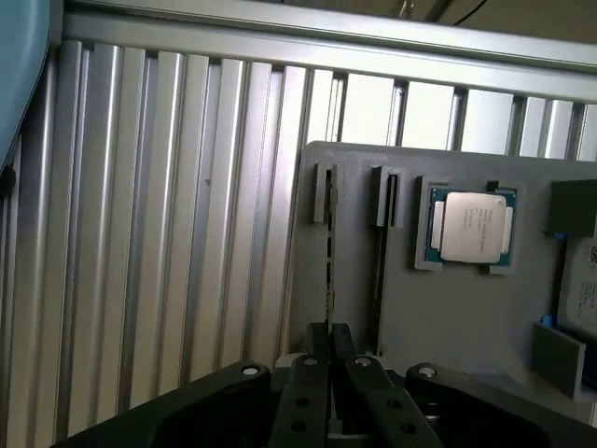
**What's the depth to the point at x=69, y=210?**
9.3 inches

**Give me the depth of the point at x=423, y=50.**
9.4 inches

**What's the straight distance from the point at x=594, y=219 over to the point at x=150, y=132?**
10.5 inches

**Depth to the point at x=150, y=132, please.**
9.3 inches

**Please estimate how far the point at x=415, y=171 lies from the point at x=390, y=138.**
1.1 inches

